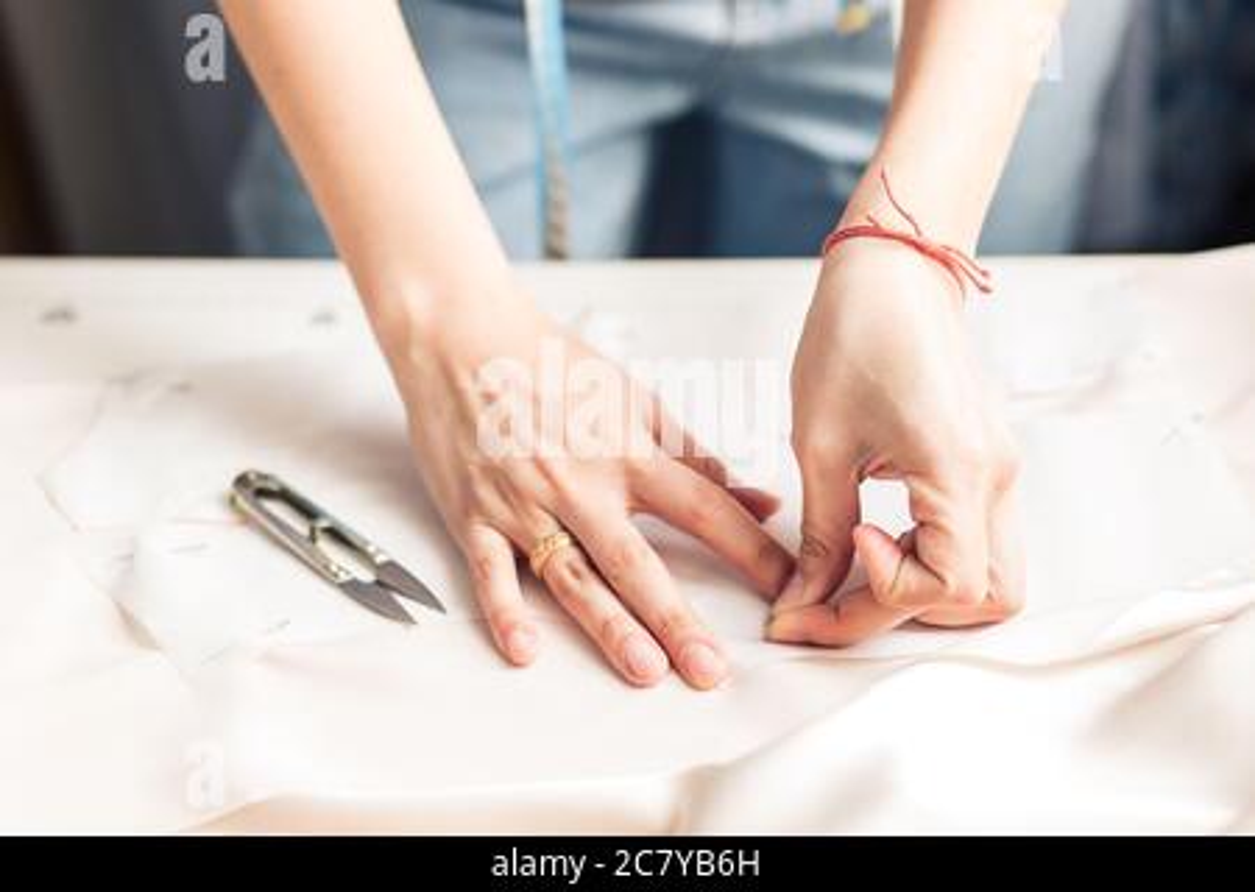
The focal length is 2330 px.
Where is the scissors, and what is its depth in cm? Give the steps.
Location: (338, 536)
Edge pixels: (235, 480), (444, 611)
Size in pixels = √((444 − 235)² + (611 − 480)²) = 247 px
Physical size ≈ 8.8 cm
Depth = focal length × physical size / size in pixels = 2330 × 8.8 / 247 = 83.0 cm
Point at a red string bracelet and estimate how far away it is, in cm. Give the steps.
Location: (916, 243)
Edge pixels: (835, 229), (991, 277)
Size in pixels = √((991 − 835)² + (277 − 229)²) = 163 px
Physical size ≈ 5.8 cm
Depth = focal length × physical size / size in pixels = 2330 × 5.8 / 163 = 82.9 cm
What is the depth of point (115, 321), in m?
1.02
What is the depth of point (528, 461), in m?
0.85
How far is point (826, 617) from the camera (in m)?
0.78
